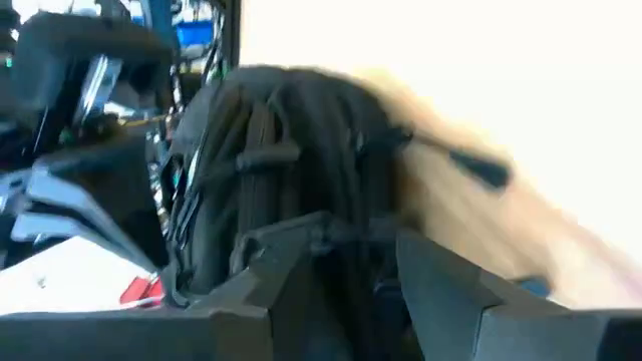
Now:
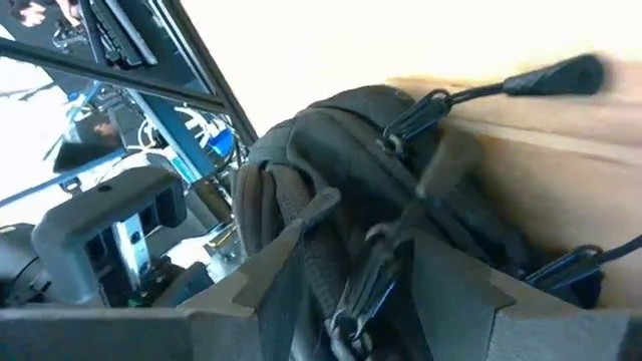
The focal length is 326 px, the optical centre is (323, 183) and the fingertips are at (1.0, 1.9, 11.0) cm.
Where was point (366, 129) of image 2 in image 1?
[343, 117]
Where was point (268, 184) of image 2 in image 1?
[244, 111]
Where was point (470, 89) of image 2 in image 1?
[428, 135]
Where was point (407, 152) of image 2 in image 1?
[361, 152]
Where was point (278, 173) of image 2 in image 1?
[257, 108]
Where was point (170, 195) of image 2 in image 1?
[156, 66]
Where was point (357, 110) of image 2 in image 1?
[345, 98]
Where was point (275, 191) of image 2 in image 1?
[248, 120]
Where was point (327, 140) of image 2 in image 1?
[309, 107]
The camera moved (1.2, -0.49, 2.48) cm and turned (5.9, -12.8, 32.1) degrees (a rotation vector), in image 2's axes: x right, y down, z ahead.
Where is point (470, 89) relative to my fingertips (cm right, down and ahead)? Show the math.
In image 1: (428, 135)
Lens distortion: small
With the camera's turn undone = (428, 135) rotated by (-5.9, 12.8, -32.1) degrees = (472, 92)
Disparity in y = 92 − 89 = 3 px, too small to triangulate
Depth ≈ 13.8 cm
Right of the camera = (x − centre x) × depth ÷ focal length = (470 − 323) × 13.8 ÷ 326 = 6.2 cm
Down from the camera = (y − centre y) × depth ÷ focal length = (89 − 183) × 13.8 ÷ 326 = -4.0 cm
Offset = (right, down, depth) − fingertips = (6.2, -4.0, 13.8) − (1.0, 1.9, 11.0) = (5.2, -5.9, 2.8) cm
If I closed now, would that point be between the fingertips? no
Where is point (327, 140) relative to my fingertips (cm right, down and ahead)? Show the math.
In image 1: (309, 107)
Lens distortion: small
With the camera's turn undone = (309, 107) rotated by (-5.9, 12.8, -32.1) degrees = (349, 139)
Disparity in x = 349 − 327 = 22 px
Pixels from centre = 349 − 323 = 26 px
Depth = (focal length × move right − pixels from centre × move ahead) ÷ disparity = (326 × 1.2 − 26 × 2.48) ÷ 22 = (391.2 − 64.48) ÷ 22 = 326.72 ÷ 22 = 14.9 cm
Right of the camera = (x − centre x) × depth ÷ focal length = (327 − 323) × 14.9 ÷ 326 = 0.2 cm
Down from the camera = (y − centre y) × depth ÷ focal length = (140 − 183) × 14.9 ÷ 326 = -2.0 cm
Offset = (right, down, depth) − fingertips = (0.2, -2.0, 14.9) − (1.0, 1.9, 11.0) = (-0.8, -3.9, 3.9) cm
If I closed now, would that point be between the fingertips? no
